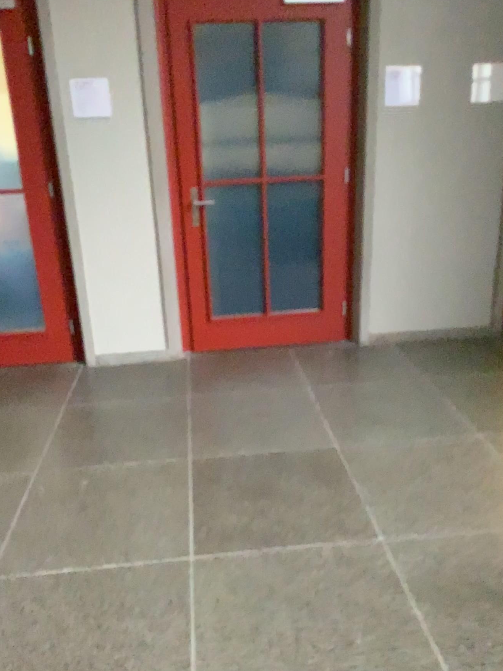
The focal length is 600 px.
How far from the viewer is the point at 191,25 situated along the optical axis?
11.3 ft

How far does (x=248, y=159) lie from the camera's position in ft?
12.3

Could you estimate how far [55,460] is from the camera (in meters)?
2.81

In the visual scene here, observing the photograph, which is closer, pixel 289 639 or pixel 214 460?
pixel 289 639

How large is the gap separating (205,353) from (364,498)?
74.2 inches

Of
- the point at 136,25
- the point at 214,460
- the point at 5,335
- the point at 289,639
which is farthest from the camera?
the point at 5,335

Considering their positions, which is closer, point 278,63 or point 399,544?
point 399,544

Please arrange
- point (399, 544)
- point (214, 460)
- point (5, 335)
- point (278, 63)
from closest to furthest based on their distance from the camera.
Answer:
point (399, 544)
point (214, 460)
point (278, 63)
point (5, 335)

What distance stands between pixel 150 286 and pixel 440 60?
2.23 m

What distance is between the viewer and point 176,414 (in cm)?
325

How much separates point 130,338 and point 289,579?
2270 mm

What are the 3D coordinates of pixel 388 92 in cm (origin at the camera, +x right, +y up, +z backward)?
(82, 146, -364)

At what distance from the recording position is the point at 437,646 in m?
1.74

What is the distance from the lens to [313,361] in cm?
388

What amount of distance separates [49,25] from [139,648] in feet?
10.4

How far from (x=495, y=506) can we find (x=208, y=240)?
7.66 feet

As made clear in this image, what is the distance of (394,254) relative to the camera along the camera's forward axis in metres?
3.97

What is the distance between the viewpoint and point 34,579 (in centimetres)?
205

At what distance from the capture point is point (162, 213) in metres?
3.71

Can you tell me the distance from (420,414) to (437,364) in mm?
743

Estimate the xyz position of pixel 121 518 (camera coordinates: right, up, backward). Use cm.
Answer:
(-51, -72, -238)

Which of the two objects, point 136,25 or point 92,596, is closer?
point 92,596

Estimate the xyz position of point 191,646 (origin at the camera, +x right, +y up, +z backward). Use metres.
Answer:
(-0.18, -0.91, -1.77)
